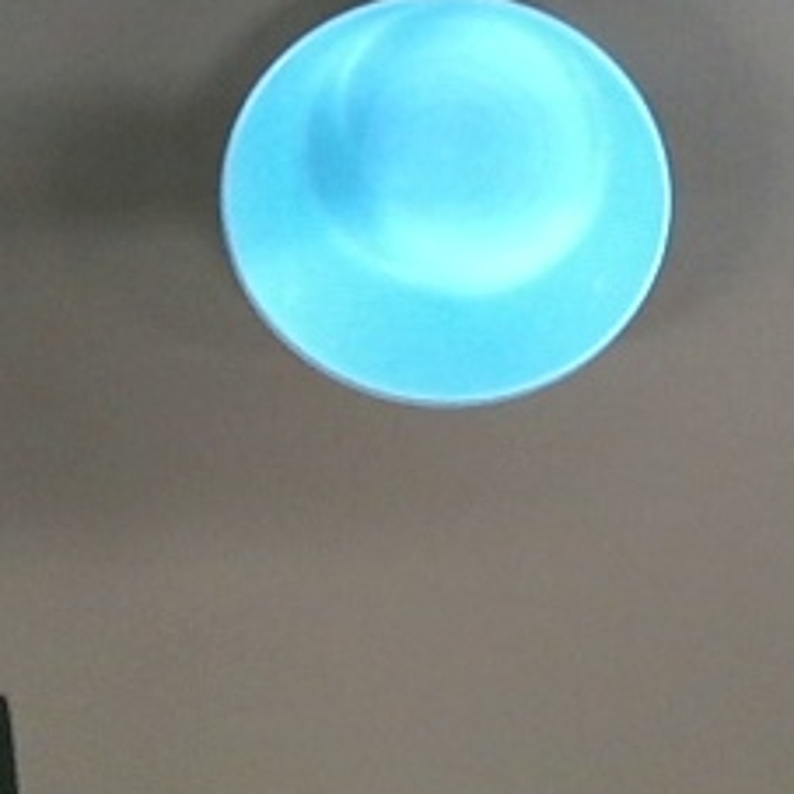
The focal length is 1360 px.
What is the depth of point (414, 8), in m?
0.373
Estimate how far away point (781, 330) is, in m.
0.425
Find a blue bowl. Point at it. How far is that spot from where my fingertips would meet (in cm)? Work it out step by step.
Where the fingertips would meet: at (416, 715), depth ≈ 16.4 cm
Blue bowl: at (445, 166), depth ≈ 39.7 cm
Ahead = object depth - fingertip depth = 39.7 - 16.4 = 23.3 cm
Right of the fingertips ≈ -0.7 cm
Down from the fingertips ≈ -7.6 cm
Straight-line distance = √(ahead² + right² + down²) = √(23.3² + (-0.7)² + (-7.6)²) = 24.5 cm
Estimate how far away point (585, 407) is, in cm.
43.8
